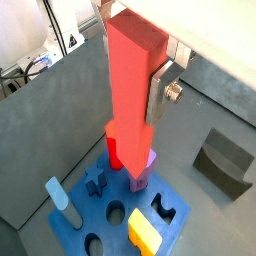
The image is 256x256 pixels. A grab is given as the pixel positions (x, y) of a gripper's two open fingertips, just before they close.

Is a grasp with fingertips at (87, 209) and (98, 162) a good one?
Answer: No

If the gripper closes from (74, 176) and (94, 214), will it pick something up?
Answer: No

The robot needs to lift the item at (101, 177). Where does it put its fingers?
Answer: [[83, 166], [107, 199]]

